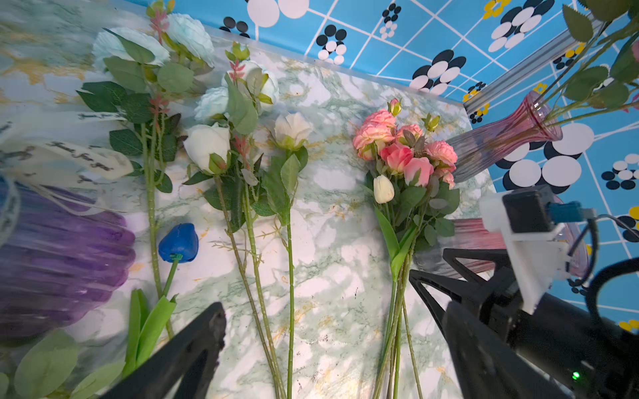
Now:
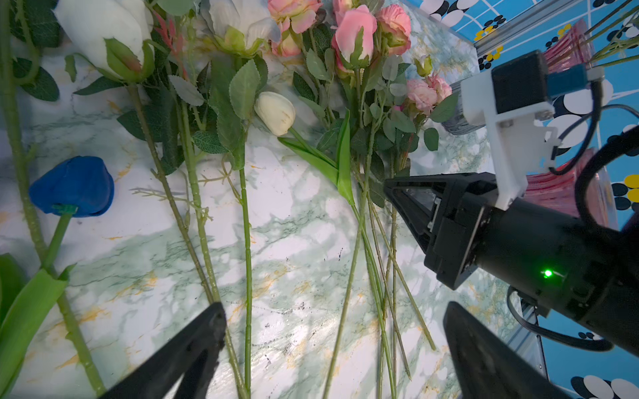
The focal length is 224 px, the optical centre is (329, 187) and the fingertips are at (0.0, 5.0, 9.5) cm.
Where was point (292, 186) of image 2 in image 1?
[314, 237]
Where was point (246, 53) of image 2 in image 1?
[294, 148]
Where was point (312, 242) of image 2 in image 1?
[331, 283]
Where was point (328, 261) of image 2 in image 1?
[346, 299]
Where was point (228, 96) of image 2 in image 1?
[278, 177]
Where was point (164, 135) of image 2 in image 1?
[234, 206]
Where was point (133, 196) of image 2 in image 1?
[211, 248]
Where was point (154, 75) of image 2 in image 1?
[229, 169]
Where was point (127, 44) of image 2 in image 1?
[220, 155]
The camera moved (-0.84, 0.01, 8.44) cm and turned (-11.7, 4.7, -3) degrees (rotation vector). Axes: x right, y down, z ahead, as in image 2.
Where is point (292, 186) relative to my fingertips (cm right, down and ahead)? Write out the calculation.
Same point in image 1: (314, 237)
Lens distortion: small
With the camera's turn undone = (314, 237) rotated by (11.7, -4.7, 3) degrees = (295, 189)
Parallax in x = 295 - 292 = 3 px, too small to triangulate
Depth ~ 27.1 cm
Right of the camera = (x - centre x) * depth / focal length = (292 - 329) * 27.1 / 224 = -4.5 cm
Down from the camera = (y - centre y) * depth / focal length = (186 - 187) * 27.1 / 224 = -0.1 cm
From the fingertips = (right, down, depth) - fingertips = (-4.5, -0.1, 27.1) - (0.0, 5.0, 9.5) = (-4.5, -5.1, 17.6) cm
Between the fingers? no
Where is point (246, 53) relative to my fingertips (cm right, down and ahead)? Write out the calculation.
Same point in image 1: (294, 148)
Lens distortion: small, but non-square pixels can throw off triangulation
Depth ~ 23.2 cm
Right of the camera ~ -8.7 cm
Down from the camera ~ -13.1 cm
From the fingertips = (right, down, depth) - fingertips = (-8.7, -13.1, 23.2) - (0.0, 5.0, 9.5) = (-8.7, -18.1, 13.7) cm
Between the fingers? no
